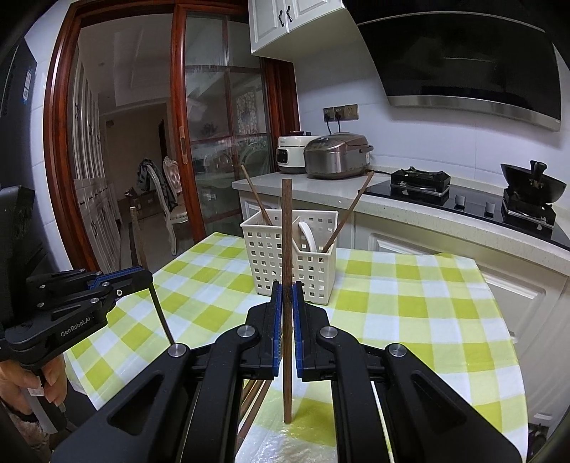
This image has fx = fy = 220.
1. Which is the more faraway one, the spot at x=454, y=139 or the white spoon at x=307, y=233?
The spot at x=454, y=139.
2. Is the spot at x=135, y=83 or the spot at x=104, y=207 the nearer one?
The spot at x=104, y=207.
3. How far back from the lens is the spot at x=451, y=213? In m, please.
0.47 metres.
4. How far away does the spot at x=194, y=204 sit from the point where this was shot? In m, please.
1.20 metres.
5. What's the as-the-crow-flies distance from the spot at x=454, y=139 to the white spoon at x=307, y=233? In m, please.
0.94 metres.
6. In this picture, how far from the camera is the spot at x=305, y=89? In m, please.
1.28 metres.
